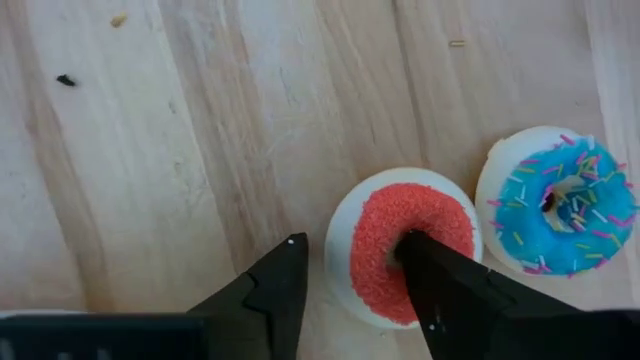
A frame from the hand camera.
| distance camera to the surface at (127, 102) (inches) | 3.8 |
| viewer distance to the surface at (303, 275) (inches) | 3.6 |
| the small red donut located at (376, 222) distance to camera (inches) | 3.5 |
| depth at the small blue donut located at (555, 212) (inches) | 4.1 |
| farther of the surface at (42, 308) and the surface at (263, 301) | surface at (42, 308) |
| d(the surface at (242, 83), the small blue donut located at (555, 212)) (inches) | 4.3 |
| the surface at (348, 324) depth (from camera) (inches) | 4.3 |
| the surface at (195, 28) camera distance (inches) | 3.8 |
